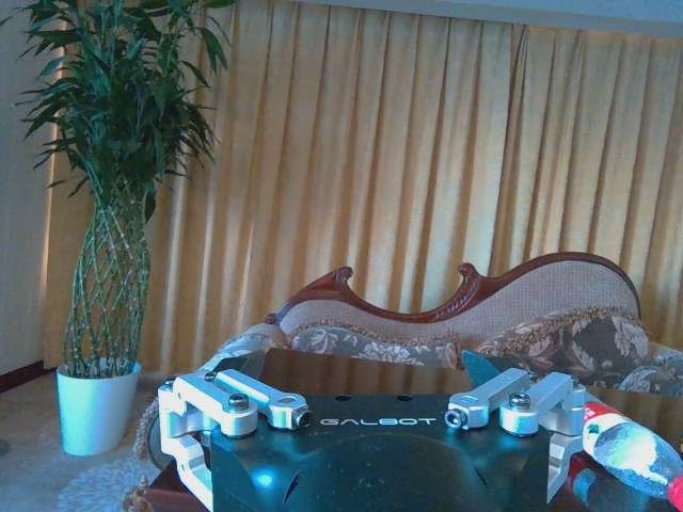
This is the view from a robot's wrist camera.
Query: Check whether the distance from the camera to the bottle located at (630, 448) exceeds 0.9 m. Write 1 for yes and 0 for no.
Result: 0
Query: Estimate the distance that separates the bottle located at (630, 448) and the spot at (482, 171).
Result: 2.19 m
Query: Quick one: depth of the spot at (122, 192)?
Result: 1.81 m
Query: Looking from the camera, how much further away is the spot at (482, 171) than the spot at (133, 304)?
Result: 0.55 m
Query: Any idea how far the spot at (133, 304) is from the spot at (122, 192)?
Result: 0.50 m
